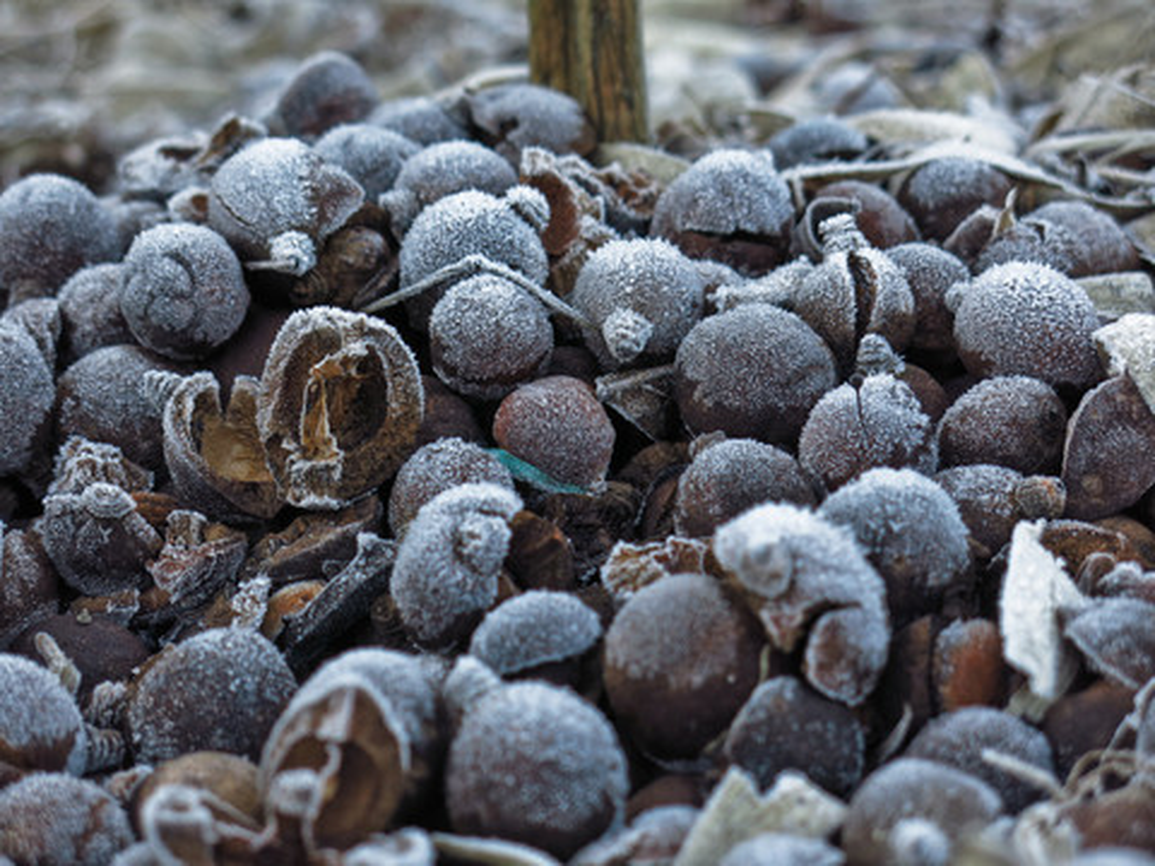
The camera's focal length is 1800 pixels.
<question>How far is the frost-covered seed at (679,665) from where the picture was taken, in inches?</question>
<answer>I'd say 10.7 inches.</answer>
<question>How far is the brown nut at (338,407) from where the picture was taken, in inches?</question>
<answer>I'd say 12.8 inches.</answer>
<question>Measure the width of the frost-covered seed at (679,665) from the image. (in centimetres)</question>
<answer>About 2.8 centimetres.</answer>
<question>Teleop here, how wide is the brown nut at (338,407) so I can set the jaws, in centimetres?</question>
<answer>Approximately 2.9 centimetres.</answer>
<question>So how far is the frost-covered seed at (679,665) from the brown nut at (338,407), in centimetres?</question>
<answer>Just about 8.9 centimetres.</answer>
